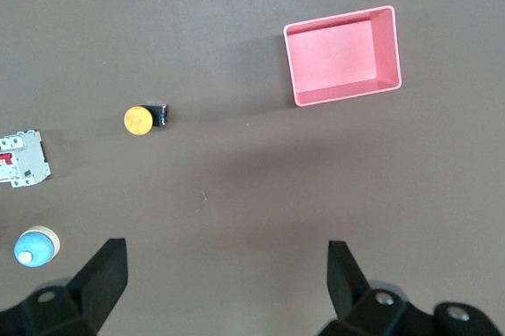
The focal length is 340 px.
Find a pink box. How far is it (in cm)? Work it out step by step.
Pixel: (342, 55)
Edge pixels: (290, 66), (397, 46)
Size in pixels = √((397 − 290)² + (66 − 46)²) = 109 px
Physical size ≈ 15.0 cm
Depth = focal length × physical size ÷ size in pixels = 340 × 15.0 ÷ 109 = 46.8 cm
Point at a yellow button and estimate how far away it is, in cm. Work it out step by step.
Pixel: (138, 119)
Edge pixels: (124, 120), (152, 120)
Size in pixels = 152 − 124 = 28 px
Physical size ≈ 3.8 cm
Depth = focal length × physical size ÷ size in pixels = 340 × 3.8 ÷ 28 = 46.1 cm
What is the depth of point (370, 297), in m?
0.11
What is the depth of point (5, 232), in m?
0.58
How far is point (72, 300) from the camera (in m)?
0.11
